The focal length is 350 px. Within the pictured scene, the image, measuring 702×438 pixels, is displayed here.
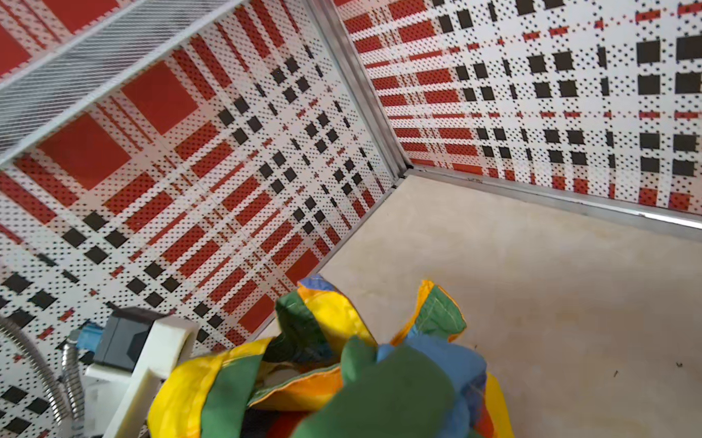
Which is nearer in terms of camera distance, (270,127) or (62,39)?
(62,39)

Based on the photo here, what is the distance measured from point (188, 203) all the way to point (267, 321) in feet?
0.86

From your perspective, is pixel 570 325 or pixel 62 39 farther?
pixel 62 39

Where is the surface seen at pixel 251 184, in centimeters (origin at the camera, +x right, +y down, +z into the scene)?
(-16.9, -5.5, 60.9)

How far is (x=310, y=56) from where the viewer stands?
61.3cm

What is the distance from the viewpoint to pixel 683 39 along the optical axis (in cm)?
28.7

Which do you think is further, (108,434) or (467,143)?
(467,143)

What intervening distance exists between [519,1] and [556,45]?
61mm

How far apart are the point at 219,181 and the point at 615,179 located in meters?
0.58

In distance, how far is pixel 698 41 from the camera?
280 millimetres

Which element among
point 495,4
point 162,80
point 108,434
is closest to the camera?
point 108,434

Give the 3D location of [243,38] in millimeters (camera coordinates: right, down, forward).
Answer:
(-164, -262, 545)

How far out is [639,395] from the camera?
10.86 inches

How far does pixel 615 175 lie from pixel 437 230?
0.24 meters

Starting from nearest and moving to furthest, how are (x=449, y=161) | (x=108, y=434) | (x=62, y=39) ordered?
(x=108, y=434) < (x=62, y=39) < (x=449, y=161)

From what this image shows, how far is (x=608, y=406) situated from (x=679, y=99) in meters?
0.28

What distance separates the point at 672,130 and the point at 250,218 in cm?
59.1

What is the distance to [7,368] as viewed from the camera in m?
0.49

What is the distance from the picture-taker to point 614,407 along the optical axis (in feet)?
0.92

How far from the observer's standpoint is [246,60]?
55.6 cm

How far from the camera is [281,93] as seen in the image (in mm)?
601

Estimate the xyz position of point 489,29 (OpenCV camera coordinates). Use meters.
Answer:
(0.169, -0.216, 0.410)

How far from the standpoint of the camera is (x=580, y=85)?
380mm
